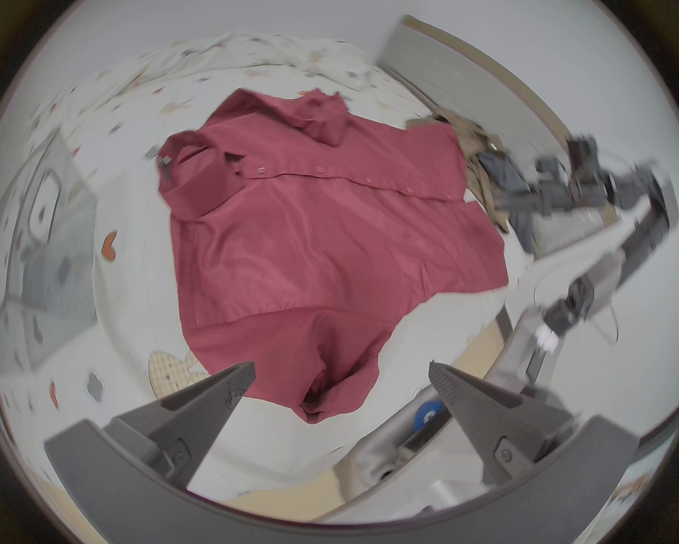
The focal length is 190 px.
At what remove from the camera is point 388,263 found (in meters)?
0.249

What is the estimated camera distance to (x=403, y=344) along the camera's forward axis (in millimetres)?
232

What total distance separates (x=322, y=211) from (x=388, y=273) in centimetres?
12.4

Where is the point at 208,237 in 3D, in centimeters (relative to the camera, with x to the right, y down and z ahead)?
(-15.1, -4.0, 18.4)

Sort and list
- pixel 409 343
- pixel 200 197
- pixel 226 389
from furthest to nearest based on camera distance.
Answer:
pixel 409 343 → pixel 200 197 → pixel 226 389

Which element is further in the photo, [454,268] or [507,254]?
[507,254]

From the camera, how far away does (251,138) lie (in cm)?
24.9

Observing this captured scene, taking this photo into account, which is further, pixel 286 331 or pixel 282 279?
pixel 282 279

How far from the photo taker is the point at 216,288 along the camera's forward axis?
17.5 centimetres

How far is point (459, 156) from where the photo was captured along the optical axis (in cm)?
40.1

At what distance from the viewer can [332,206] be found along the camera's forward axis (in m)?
0.262

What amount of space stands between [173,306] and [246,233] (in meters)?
0.117

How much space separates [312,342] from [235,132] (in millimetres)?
345

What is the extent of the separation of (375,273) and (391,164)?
25.6 cm

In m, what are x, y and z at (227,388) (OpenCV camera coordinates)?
(-0.047, 0.050, 0.063)

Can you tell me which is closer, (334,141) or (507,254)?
(334,141)

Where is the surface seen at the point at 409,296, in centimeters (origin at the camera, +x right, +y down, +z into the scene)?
(9.2, 3.1, 23.2)

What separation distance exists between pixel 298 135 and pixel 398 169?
0.207m

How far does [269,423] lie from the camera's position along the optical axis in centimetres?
15.3

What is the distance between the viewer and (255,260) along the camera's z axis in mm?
197

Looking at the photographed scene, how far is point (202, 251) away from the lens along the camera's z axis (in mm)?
180

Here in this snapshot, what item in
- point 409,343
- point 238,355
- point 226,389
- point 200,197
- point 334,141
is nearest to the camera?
point 226,389

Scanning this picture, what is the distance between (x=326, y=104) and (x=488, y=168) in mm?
582
